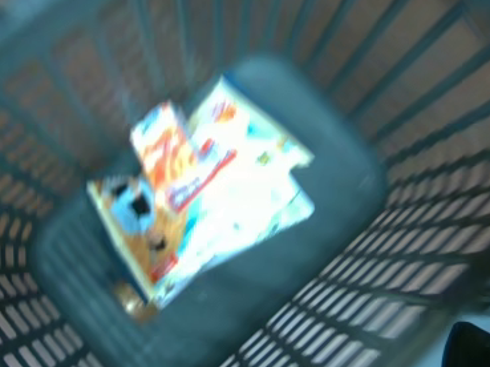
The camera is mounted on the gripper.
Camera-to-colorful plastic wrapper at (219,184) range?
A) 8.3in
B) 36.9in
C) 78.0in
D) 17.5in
D
